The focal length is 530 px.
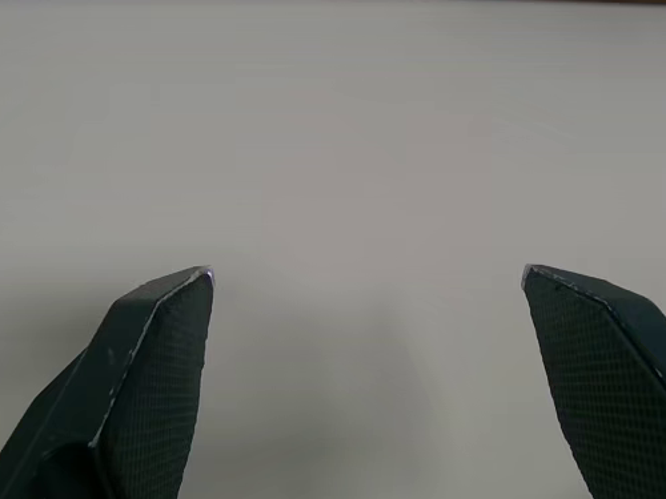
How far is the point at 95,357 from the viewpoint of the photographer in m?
0.07

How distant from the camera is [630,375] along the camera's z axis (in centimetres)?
6.9

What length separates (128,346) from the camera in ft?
0.22

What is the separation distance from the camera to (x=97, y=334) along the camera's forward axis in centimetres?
6.9

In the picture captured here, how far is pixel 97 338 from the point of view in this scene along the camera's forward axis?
68 millimetres

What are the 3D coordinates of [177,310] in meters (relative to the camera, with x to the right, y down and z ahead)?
(-0.024, 0.009, 0.081)

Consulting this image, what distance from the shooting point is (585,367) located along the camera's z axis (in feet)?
0.27

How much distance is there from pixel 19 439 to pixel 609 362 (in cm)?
7.5

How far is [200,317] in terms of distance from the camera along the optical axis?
9.4 centimetres

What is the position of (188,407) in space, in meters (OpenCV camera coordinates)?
(-0.023, 0.025, 0.084)

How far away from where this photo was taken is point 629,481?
70 mm

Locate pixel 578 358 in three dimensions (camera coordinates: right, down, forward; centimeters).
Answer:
(3.8, 1.7, 8.3)

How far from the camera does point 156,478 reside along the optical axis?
7.0cm
